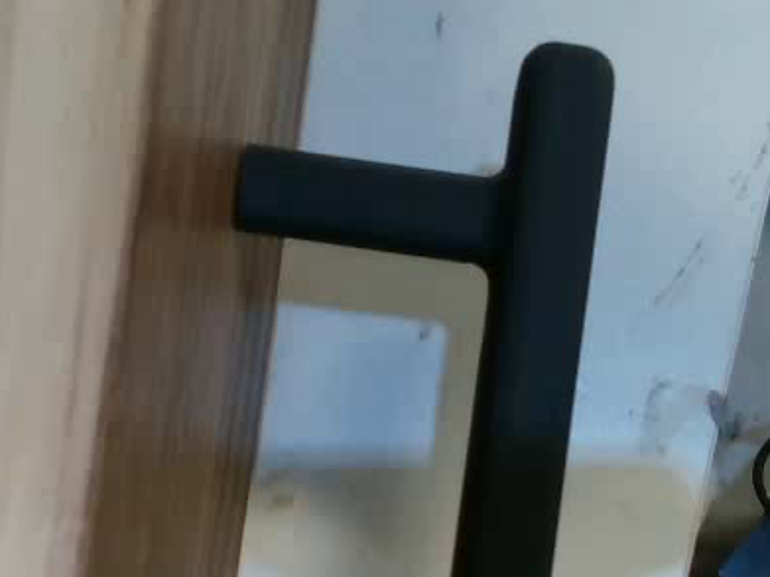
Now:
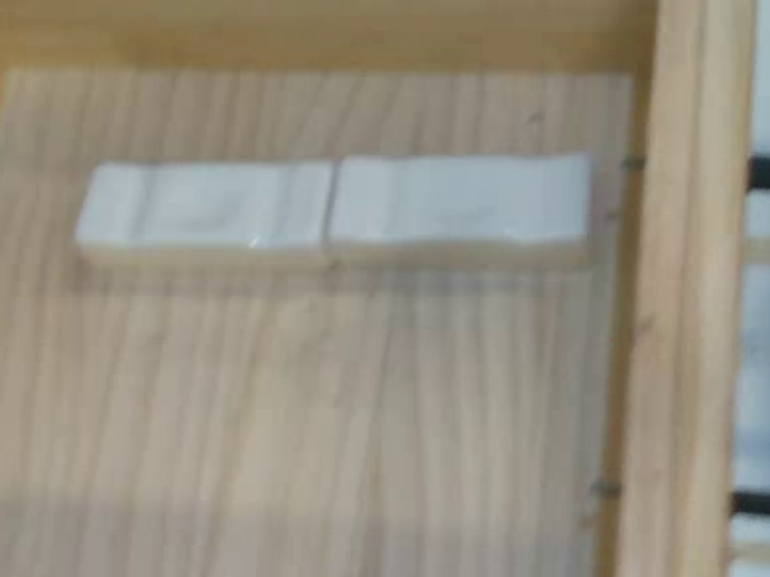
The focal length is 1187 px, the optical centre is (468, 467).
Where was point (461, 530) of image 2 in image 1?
out of view
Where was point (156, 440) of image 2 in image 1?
out of view
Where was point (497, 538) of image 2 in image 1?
out of view
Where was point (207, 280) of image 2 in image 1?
out of view
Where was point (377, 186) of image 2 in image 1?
out of view
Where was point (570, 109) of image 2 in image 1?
out of view
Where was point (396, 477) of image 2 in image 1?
out of view
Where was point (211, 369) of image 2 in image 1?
out of view
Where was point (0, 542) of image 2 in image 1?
out of view
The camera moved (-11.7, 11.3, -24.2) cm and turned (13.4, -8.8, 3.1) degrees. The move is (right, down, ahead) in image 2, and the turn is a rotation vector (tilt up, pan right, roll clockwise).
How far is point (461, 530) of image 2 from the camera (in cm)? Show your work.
Same point in image 1: out of view, so can't triangulate
Depth ~ 46.0 cm
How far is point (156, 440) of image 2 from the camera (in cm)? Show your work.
Same point in image 1: out of view, so can't triangulate
Depth ~ 49.6 cm
